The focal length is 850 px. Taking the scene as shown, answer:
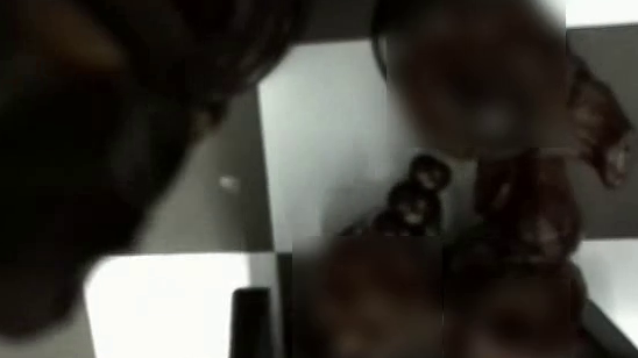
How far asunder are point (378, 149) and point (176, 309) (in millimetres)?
53

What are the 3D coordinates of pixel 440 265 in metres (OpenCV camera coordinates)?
(0.020, 0.015, 0.146)

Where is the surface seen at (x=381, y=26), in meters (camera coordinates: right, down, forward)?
(0.010, -0.025, 0.143)

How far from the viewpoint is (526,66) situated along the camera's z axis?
0.393 ft

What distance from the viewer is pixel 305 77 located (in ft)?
0.515

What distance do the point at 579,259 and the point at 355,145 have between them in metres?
0.047

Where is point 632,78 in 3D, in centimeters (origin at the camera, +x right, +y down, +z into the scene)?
(5.4, -1.7, 15.4)

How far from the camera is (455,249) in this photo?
149mm

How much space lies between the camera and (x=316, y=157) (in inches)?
6.35

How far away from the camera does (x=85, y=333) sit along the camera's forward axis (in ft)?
0.573

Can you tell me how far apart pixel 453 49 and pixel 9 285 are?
0.267ft

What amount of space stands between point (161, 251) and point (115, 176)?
4.45 inches

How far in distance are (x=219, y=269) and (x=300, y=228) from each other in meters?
0.019

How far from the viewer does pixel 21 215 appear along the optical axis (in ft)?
0.174

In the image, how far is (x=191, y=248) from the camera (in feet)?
0.550

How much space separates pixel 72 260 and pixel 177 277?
0.376ft

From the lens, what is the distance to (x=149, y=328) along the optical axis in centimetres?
17.3

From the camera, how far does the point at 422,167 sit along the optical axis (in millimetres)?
156
